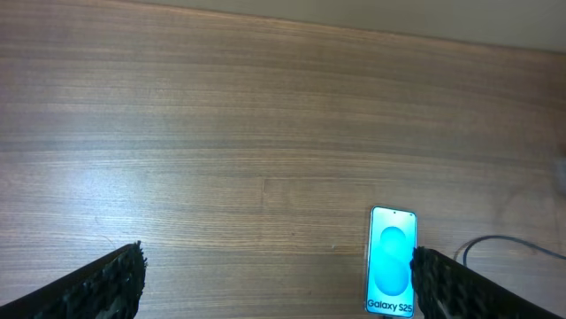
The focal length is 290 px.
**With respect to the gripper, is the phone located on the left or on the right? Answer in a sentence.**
Relative to my fingers, the phone is on my right.

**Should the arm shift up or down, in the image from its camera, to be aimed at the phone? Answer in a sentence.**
To line up on the phone, the camera view shows the gripper should go down.

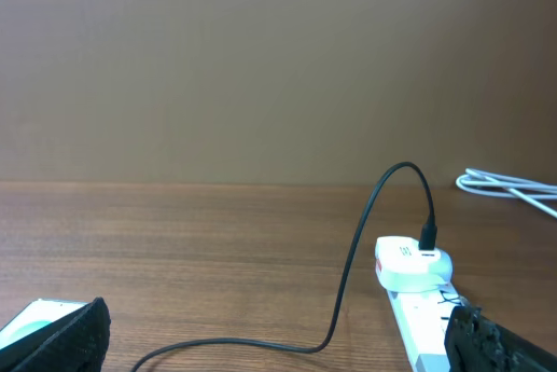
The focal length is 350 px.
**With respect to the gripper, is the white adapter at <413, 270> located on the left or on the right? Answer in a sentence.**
Relative to my fingers, the white adapter at <413, 270> is on my right.

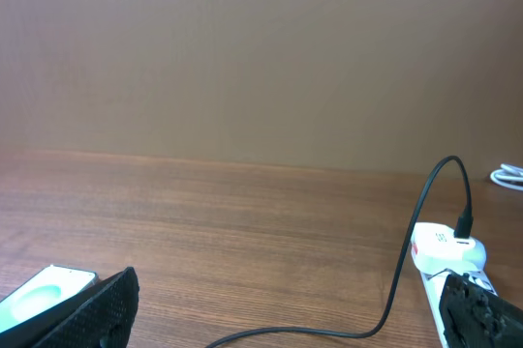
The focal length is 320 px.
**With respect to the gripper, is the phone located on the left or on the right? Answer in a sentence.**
Relative to my fingers, the phone is on my left.

